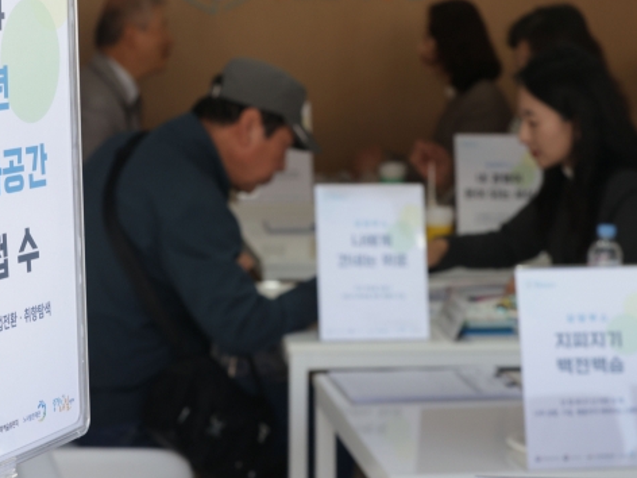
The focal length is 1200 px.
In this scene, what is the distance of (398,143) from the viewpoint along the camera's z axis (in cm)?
568

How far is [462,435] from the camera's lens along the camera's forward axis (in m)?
2.04

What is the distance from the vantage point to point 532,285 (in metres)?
1.86

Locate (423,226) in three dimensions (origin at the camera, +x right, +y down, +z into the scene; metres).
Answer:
(0.22, -0.03, 2.59)

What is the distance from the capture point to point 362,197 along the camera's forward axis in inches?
102

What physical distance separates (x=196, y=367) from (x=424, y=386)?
1.60 feet

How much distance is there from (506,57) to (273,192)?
5.18 ft

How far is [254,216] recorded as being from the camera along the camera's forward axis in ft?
14.3

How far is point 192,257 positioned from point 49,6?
1.31 m

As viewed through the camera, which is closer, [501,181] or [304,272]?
[304,272]

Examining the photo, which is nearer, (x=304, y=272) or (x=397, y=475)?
(x=397, y=475)

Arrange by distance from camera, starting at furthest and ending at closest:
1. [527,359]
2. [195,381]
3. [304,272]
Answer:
[304,272], [195,381], [527,359]

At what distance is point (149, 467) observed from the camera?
2343mm

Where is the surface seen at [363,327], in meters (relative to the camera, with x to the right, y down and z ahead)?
(0.10, 0.19, 2.57)

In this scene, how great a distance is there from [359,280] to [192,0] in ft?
10.3

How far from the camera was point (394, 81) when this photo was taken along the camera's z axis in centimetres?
563

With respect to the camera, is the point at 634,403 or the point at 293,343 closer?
the point at 634,403

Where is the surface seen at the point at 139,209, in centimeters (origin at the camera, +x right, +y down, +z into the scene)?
(-38, -6, 251)

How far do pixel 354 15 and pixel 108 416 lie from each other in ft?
10.9

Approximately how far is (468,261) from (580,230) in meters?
0.34

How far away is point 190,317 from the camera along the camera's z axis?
2641 mm

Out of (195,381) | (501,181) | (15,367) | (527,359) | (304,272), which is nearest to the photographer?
(15,367)

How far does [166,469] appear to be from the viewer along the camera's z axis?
2.36 meters
